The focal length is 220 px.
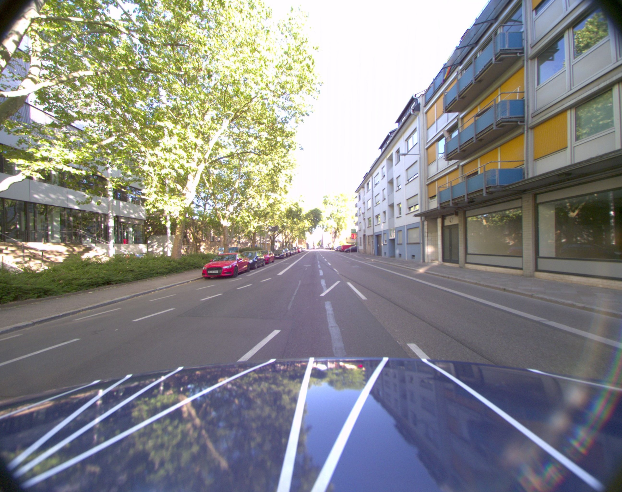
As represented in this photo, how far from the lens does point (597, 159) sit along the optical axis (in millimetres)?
6749

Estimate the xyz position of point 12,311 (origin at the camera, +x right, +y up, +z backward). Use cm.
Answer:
(-851, -178, -620)

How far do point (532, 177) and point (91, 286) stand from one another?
58.8 feet

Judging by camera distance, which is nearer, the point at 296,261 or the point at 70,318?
the point at 70,318

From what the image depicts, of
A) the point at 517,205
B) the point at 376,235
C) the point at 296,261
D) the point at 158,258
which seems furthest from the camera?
the point at 376,235

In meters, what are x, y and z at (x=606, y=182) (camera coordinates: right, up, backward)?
(8.80, 1.96, -6.53)

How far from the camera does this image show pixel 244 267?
14.1m

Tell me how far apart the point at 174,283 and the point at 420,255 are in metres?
17.5

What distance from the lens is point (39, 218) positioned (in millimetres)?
18189

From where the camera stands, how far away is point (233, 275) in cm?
1213

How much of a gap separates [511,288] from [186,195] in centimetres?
1796

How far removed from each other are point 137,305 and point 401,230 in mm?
21302

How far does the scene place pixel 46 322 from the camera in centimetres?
549

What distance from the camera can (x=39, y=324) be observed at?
17.6 ft

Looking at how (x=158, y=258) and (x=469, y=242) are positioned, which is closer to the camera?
(x=469, y=242)

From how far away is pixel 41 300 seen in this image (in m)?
6.98

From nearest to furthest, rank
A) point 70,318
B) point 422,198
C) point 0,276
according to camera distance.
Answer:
point 70,318 < point 0,276 < point 422,198

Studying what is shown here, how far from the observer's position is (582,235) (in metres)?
12.6

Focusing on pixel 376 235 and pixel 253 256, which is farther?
pixel 376 235

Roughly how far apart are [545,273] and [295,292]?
31.4 feet

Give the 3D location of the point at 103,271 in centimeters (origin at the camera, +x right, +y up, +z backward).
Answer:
(-963, -105, -1006)

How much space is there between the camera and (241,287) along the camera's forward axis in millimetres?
9613

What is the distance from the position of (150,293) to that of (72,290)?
235 centimetres
